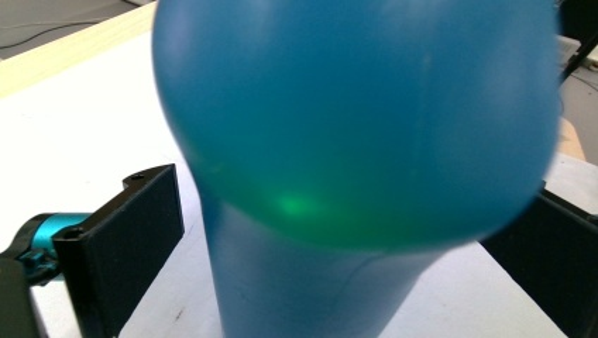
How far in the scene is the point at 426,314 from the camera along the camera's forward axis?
178mm

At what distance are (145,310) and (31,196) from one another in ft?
0.36

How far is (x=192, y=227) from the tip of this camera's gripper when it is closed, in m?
0.12

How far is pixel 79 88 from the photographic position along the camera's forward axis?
0.27 metres

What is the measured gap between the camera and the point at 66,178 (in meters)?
0.20

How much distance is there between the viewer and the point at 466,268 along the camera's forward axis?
20.2cm

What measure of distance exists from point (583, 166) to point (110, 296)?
394 millimetres

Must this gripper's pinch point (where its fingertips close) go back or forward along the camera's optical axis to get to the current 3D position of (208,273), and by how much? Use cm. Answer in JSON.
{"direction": "forward", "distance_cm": 6.2}

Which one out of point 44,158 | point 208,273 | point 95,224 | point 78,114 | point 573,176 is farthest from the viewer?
point 573,176

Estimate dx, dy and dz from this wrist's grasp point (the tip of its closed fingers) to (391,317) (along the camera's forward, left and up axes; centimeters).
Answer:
(6.2, -4.4, -7.8)

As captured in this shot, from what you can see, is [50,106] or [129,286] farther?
[50,106]

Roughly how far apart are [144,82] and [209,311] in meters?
0.23

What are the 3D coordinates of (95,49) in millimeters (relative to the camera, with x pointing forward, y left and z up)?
(338, 227, 133)

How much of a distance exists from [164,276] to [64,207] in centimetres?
8.2

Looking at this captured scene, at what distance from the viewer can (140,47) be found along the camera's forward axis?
1.086ft

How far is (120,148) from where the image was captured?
9.01 inches

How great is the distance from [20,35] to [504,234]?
176.6 cm

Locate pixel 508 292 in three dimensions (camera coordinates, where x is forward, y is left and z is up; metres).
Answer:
(0.195, -0.135, -0.079)

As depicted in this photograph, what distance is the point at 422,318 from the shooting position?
0.18 metres

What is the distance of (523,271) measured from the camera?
77 mm

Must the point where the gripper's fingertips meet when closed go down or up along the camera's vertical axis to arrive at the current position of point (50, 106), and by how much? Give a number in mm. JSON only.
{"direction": "up", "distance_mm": 59}

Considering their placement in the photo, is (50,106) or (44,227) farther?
(50,106)

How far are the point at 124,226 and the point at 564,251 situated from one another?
3.86 inches

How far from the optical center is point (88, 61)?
0.30 meters

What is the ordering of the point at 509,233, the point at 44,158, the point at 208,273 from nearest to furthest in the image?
1. the point at 509,233
2. the point at 208,273
3. the point at 44,158

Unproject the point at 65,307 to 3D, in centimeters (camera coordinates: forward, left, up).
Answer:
(15.1, 11.6, -6.9)

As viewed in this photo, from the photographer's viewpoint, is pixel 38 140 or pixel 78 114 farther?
pixel 78 114
